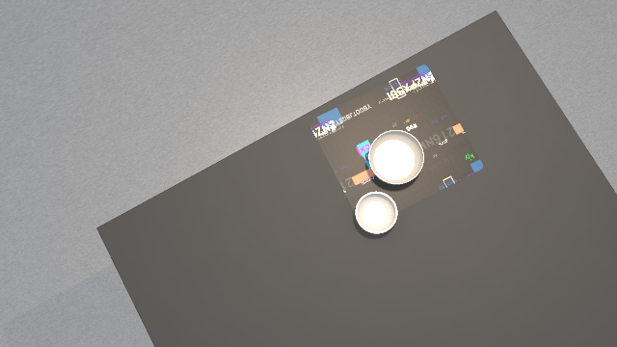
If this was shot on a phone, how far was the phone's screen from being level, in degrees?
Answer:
9
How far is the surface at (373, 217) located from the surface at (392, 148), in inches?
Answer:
6
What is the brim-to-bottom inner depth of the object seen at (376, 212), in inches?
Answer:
1
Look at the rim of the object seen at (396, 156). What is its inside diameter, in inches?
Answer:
4
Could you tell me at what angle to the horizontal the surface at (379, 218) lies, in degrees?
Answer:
1
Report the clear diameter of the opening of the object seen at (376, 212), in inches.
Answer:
3
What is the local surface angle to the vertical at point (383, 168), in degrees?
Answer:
89
